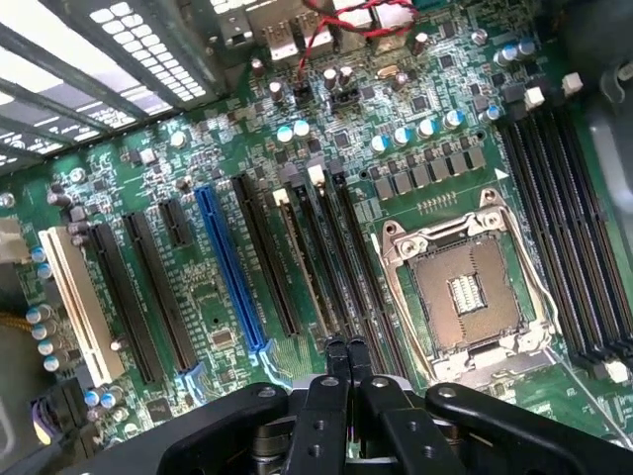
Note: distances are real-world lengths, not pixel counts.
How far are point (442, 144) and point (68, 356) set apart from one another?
0.235 meters

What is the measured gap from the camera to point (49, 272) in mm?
203

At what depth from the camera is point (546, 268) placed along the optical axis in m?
0.208

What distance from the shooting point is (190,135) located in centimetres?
21.0

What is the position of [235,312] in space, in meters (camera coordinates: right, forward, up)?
(-0.042, 0.203, -0.037)

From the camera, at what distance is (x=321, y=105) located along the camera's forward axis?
0.208m

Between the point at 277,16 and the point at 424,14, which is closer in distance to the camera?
the point at 277,16

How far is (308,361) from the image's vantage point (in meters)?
0.215

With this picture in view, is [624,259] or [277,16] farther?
[624,259]

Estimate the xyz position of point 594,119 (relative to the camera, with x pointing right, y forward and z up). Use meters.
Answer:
(0.149, 0.205, 0.065)

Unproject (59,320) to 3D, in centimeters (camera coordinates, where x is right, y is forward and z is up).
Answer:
(-14.1, 21.3, -4.3)

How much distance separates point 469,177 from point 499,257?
0.046 metres

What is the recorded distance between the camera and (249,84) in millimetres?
208

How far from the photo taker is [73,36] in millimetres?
122

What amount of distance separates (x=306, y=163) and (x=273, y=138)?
2.2cm

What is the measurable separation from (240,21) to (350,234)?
0.374 ft

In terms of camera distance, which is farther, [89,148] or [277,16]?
[89,148]

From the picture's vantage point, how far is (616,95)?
0.614ft

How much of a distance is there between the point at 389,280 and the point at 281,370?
0.254 feet

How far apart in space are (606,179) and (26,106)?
0.917ft

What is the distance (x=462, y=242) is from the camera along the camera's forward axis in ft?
0.683
